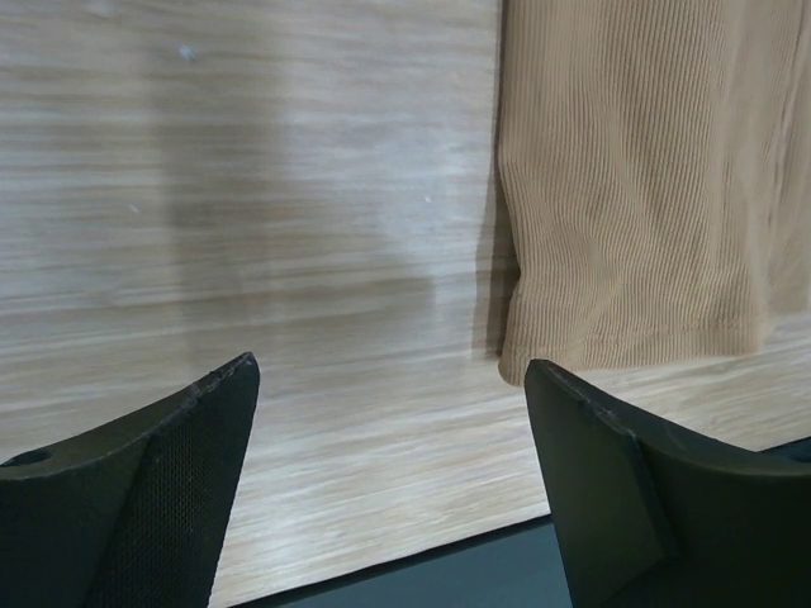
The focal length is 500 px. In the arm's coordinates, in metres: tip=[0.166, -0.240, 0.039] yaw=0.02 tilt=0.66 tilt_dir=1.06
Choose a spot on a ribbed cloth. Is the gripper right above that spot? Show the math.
Ribbed cloth: at (654, 142)
Where the gripper would land: (366, 335)
Error right in the image ≈ 0.104 m
Error up in the image ≈ 0.065 m
Image right, in the arm's axes = (cos(yaw), sin(yaw)) = (cos(0.02), sin(0.02)) = (1.000, 0.020)
Image up, in the arm's axes = (-sin(yaw), cos(yaw)) = (-0.020, 1.000)
Move = error right * image right + error up * image up = 0.104 * (1.000, 0.020) + 0.065 * (-0.020, 1.000) = (0.103, 0.067) m
Goal = tip + move = (0.166, -0.240) + (0.103, 0.067) = (0.269, -0.173) m
Distance to move = sqrt(0.103^2 + 0.067^2) = 0.123 m
Lined up (within 0.02 m)? 0.123 >= 0.02, so no
